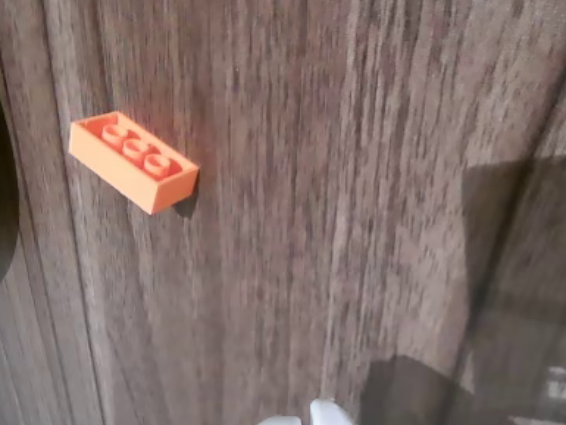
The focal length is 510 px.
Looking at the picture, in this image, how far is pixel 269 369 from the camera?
6.38 inches

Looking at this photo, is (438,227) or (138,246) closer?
(438,227)

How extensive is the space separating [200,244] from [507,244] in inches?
3.48

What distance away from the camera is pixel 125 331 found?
0.201m

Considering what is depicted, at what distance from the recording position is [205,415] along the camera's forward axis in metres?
0.189

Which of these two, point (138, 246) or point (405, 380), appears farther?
point (138, 246)

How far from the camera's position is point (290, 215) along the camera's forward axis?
5.41 inches

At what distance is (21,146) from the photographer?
19.7 centimetres

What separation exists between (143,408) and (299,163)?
0.464 feet

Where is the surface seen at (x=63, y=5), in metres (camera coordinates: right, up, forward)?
(-0.068, 0.064, 0.157)

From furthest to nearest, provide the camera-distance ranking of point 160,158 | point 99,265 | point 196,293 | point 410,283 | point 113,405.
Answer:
point 113,405 > point 99,265 > point 196,293 > point 160,158 > point 410,283

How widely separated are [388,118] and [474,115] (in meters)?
0.017

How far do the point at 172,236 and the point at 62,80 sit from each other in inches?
2.56

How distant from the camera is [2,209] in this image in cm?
22.3

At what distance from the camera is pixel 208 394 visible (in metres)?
0.184

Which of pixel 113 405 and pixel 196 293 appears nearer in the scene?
pixel 196 293

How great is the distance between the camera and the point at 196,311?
17.2 centimetres

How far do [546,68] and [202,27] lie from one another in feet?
0.262

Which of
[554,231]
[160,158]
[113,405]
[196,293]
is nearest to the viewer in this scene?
[554,231]

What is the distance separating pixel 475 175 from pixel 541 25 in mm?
29

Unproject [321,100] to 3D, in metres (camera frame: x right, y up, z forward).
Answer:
(0.009, 0.026, 0.122)

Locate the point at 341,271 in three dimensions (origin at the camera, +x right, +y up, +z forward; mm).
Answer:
(15, -16, 135)

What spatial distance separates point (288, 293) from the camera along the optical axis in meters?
0.147
